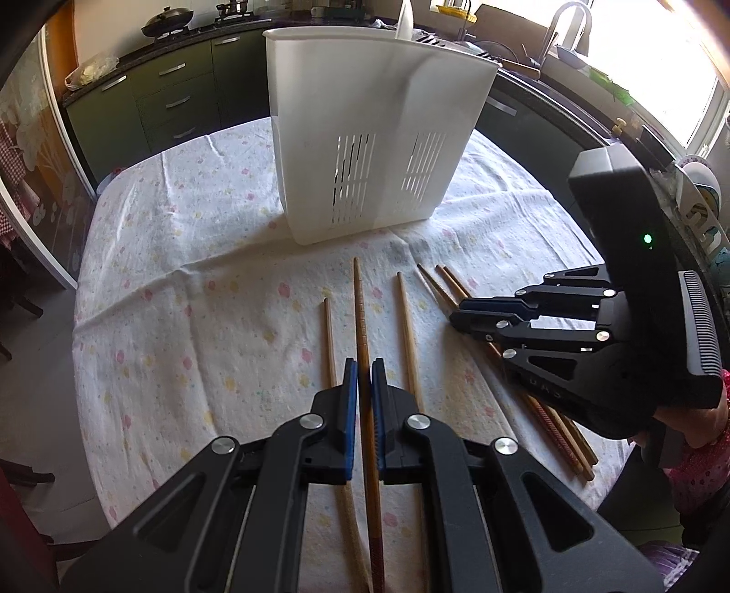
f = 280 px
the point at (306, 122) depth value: 12.7 cm
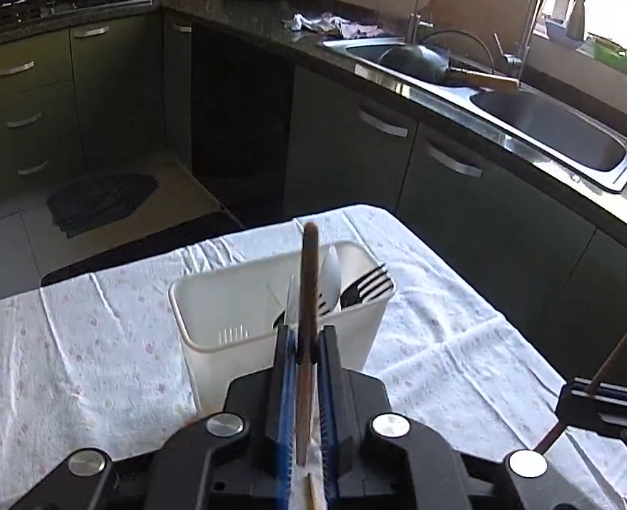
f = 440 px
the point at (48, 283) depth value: 138.0 cm
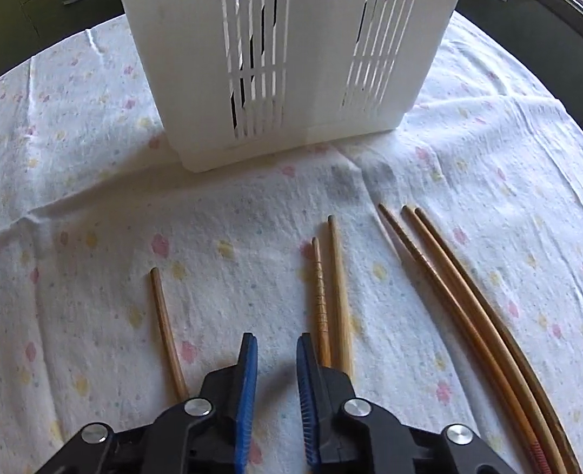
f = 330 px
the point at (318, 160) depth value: 16.9 cm
